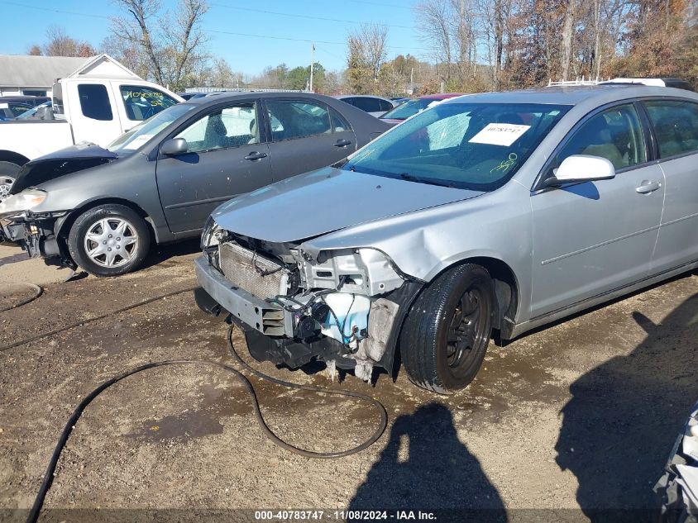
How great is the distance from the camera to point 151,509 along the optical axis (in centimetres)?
256

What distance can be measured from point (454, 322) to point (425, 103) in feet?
31.8

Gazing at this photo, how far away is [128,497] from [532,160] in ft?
9.30

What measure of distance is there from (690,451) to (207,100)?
18.2ft

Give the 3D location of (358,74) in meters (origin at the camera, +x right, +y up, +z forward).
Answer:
(0.56, 11.09, 34.03)

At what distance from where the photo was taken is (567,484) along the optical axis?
2.66 meters

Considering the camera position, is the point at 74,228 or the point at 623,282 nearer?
the point at 623,282

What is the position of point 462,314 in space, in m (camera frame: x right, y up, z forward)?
(0.65, -0.30, 3.30)

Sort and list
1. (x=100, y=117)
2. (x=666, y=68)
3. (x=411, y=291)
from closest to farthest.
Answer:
(x=411, y=291) → (x=100, y=117) → (x=666, y=68)

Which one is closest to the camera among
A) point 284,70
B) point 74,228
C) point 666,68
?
point 74,228

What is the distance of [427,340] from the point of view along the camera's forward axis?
3.05m

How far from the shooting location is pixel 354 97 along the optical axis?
15523 millimetres

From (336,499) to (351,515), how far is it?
0.38ft

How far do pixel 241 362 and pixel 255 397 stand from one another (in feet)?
1.44

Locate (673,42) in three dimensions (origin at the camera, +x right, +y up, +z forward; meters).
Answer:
(14.37, 9.70, 25.38)

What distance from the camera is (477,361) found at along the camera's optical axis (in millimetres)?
3451

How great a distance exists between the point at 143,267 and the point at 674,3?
31600 millimetres

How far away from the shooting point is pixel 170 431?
123 inches

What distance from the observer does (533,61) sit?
27.9 m

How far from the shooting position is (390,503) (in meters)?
2.55

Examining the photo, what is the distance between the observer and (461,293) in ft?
10.3

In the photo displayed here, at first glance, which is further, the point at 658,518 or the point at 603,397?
the point at 603,397

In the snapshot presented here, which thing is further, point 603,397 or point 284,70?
point 284,70
